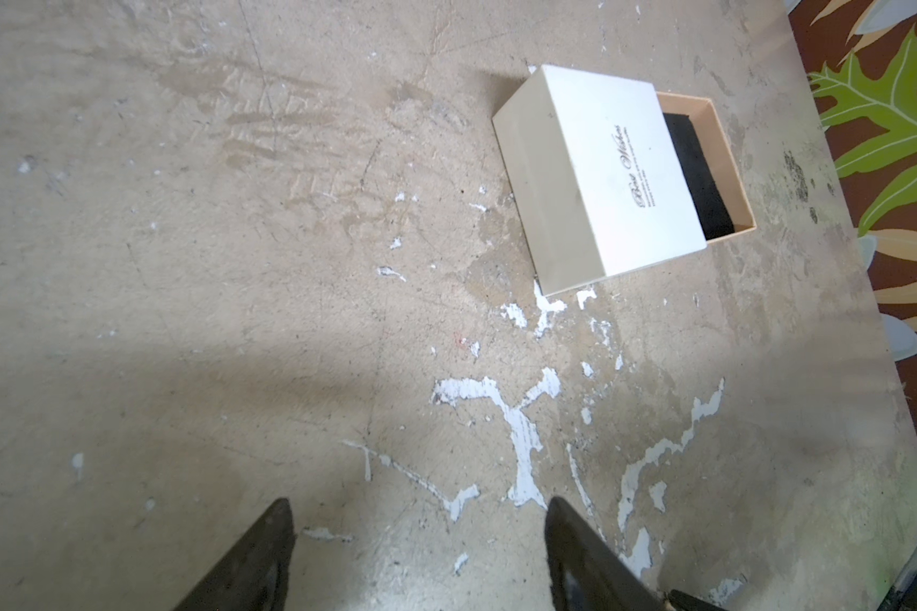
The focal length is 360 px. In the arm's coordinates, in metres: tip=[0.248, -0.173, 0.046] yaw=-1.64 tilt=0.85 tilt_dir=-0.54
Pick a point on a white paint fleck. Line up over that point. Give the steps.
White paint fleck: pixel (659, 486)
Where the gripper would land: (377, 496)
Offset right in the image: about 0.163 m
Offset up in the image: about -0.009 m (measured in the arm's xy plane; from this camera angle, the point appears above the landing spot)
Image right, in the arm's axes = (cos(yaw), sin(yaw)) = (cos(-1.64), sin(-1.64)) = (-0.069, -0.998)
Image up, in the arm's axes = (-sin(yaw), cos(yaw)) = (0.998, -0.069)
Move = offset right * image right + offset up * image up = 0.163 * (-0.069, -0.998) + (-0.009) * (0.998, -0.069) = (-0.020, -0.162) m
Goal = tip + move = (0.248, -0.173) + (-0.020, -0.162) = (0.228, -0.335) m
Length of the move = sqrt((-0.020)^2 + (-0.162)^2) = 0.163 m
Lined up before moving (within 0.02 m)? 0.163 >= 0.02, so no
